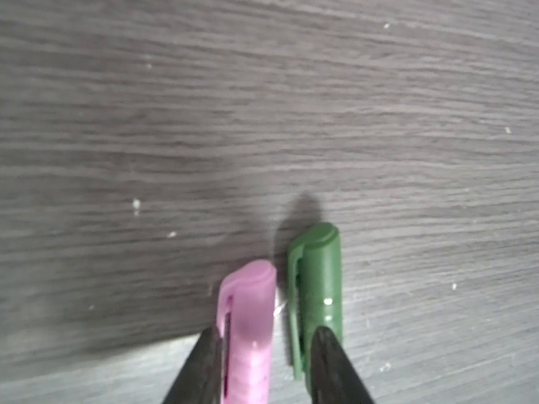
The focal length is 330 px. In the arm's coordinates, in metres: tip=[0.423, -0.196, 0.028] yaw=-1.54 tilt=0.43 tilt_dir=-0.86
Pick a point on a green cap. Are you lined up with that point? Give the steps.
Green cap: at (316, 282)
Going straight down, the gripper lands at: (260, 347)
Error right in the picture ~ 0.018 m
Error up in the picture ~ 0.014 m
Picture right, in the arm's axes = (cos(yaw), sin(yaw)) = (cos(-1.54), sin(-1.54)) = (0.031, -1.000)
Picture up, in the arm's axes = (-sin(yaw), cos(yaw)) = (1.000, 0.031)
Move = error right * picture right + error up * picture up = 0.018 * (0.031, -1.000) + 0.014 * (1.000, 0.031) = (0.015, -0.018) m
Goal = tip + move = (0.423, -0.196) + (0.015, -0.018) = (0.438, -0.214) m
Distance to move = sqrt(0.015**2 + (-0.018)**2) = 0.023 m
Lined up (within 0.02 m)? 0.023 >= 0.02, so no
